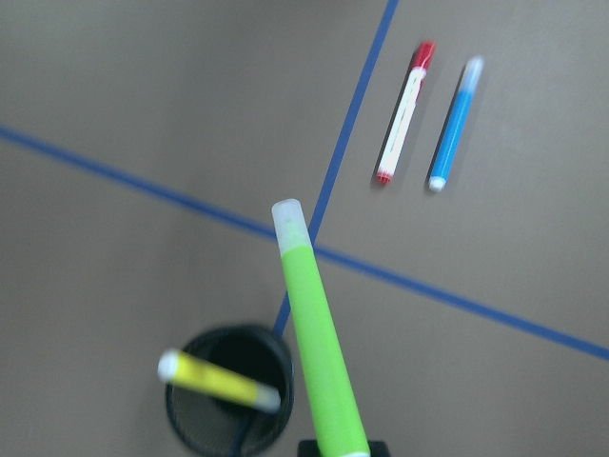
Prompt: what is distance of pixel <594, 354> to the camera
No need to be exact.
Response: It's about 16 inches away.

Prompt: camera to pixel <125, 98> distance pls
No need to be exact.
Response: Depth: 17 inches.

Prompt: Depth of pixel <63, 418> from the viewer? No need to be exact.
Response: Maybe 16 inches.

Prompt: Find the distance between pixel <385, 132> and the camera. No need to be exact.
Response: About 17 inches from the camera.

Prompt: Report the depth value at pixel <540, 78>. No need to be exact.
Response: Somewhere near 17 inches.

